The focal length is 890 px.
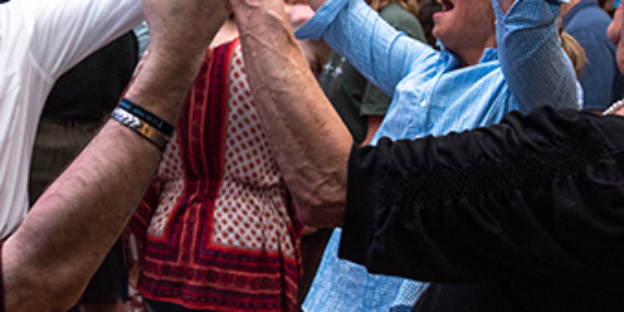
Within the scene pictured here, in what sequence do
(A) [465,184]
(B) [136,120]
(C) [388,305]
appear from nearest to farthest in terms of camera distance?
1. (A) [465,184]
2. (B) [136,120]
3. (C) [388,305]

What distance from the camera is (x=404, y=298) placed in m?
1.54

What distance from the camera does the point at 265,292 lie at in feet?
7.17

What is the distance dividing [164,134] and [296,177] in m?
0.22

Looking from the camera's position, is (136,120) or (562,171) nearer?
(562,171)

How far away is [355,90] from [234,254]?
78 centimetres

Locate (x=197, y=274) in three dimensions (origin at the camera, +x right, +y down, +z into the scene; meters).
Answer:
(-0.28, 0.29, 2.16)

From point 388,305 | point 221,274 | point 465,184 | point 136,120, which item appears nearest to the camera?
point 465,184

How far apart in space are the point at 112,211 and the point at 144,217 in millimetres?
1404

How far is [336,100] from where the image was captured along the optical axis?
2725mm

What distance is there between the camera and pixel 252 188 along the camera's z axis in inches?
89.4

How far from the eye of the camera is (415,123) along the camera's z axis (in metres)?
1.76

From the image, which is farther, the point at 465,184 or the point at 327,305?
the point at 327,305

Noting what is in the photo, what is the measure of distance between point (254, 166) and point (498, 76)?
0.80 m

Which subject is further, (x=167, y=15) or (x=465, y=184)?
(x=167, y=15)

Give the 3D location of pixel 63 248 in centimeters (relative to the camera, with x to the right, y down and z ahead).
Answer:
(-29, 11, 100)

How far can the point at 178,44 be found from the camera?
106 centimetres

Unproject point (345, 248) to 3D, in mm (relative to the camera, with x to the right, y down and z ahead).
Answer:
(32, 92, 887)

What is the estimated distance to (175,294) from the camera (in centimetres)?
218

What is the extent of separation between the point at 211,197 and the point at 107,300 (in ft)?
2.90

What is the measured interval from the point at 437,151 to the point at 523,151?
0.27 ft

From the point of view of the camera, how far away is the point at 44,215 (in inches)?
39.3

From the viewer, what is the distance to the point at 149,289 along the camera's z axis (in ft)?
7.22
